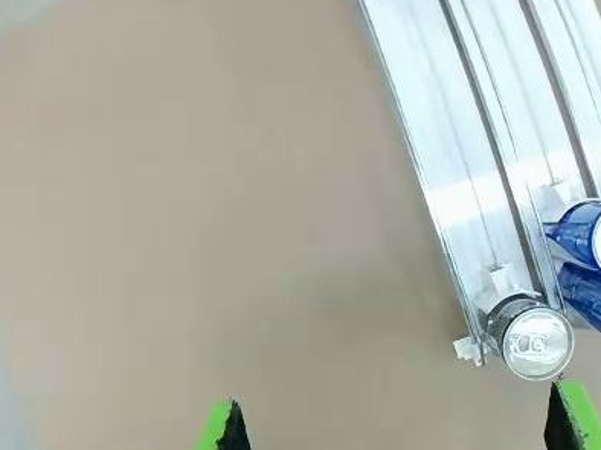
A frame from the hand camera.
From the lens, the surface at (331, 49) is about 48.9 centimetres away.
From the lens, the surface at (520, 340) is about 35.3 centimetres away.
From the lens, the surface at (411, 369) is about 48.9 centimetres away.
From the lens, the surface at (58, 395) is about 54.2 centimetres away.
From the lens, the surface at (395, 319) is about 48.9 centimetres away.
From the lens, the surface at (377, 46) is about 47.9 centimetres away.
